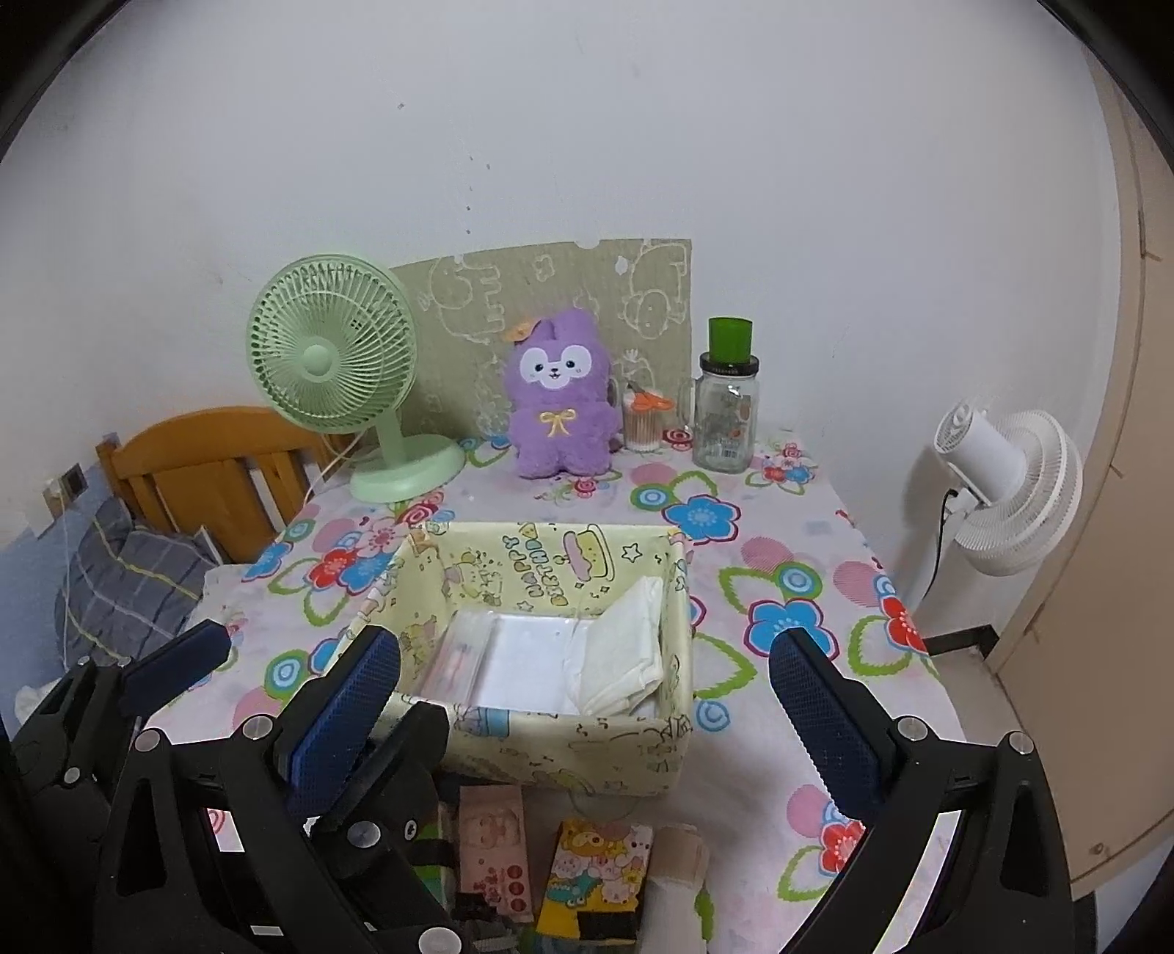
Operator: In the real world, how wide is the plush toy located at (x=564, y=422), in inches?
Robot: Something like 4.9 in.
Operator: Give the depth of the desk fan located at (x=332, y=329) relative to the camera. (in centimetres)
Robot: Roughly 39.4 cm.
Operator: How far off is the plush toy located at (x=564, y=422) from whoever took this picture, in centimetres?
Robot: The depth is 54.4 cm.
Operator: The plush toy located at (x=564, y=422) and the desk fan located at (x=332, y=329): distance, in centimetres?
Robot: Close to 29.4 cm.
